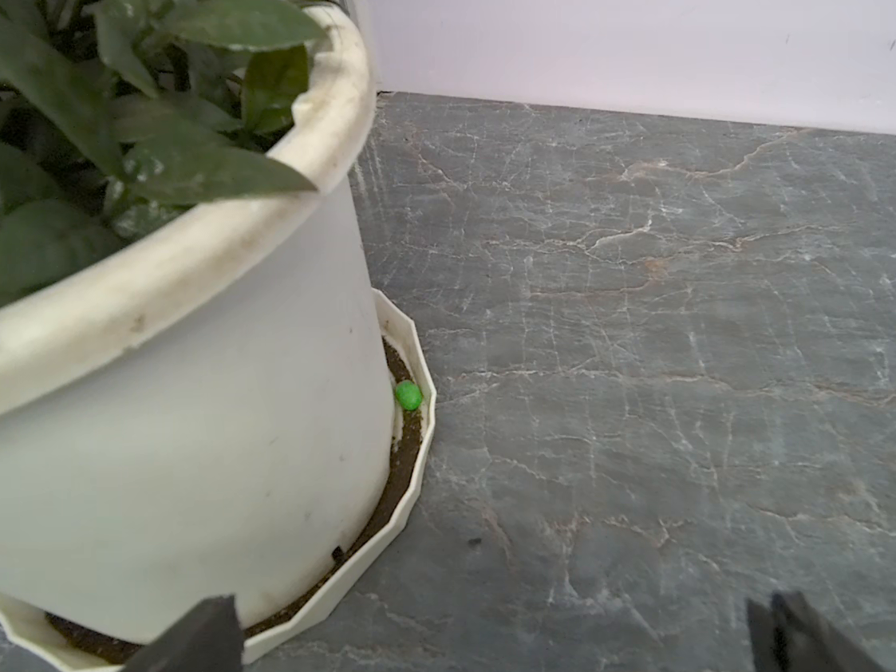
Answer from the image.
Q: how far forward along the approach axis is the pot near [136, 456] relative to the finger tips
Measure in cm. A rough figure will do. Tell me briefly.
A: About 2cm along the axis.
Q: left/right + up/down from the gripper axis to the pot near [136, 456]
Measure in cm. A rough figure will do. Tell me briefly.
A: Roughly 7cm to the left and 2cm up.
